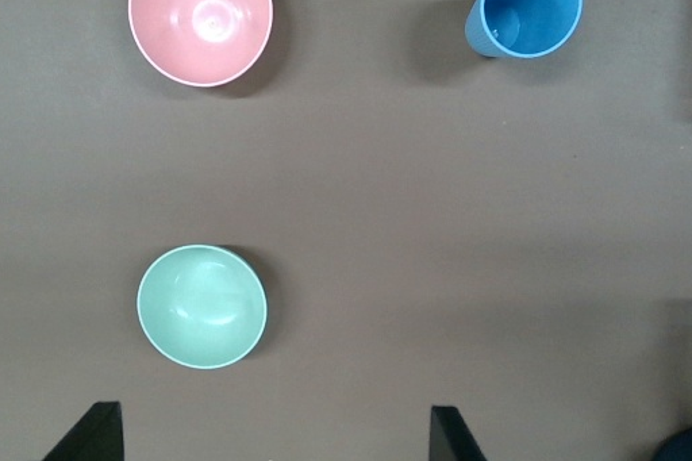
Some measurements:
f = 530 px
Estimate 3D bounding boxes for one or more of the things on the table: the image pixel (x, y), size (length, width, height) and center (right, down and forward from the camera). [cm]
1. mint green bowl: [200, 306]; [13.3, 12.7, 3.5]; [-15.5, 8.2, 56.6] cm

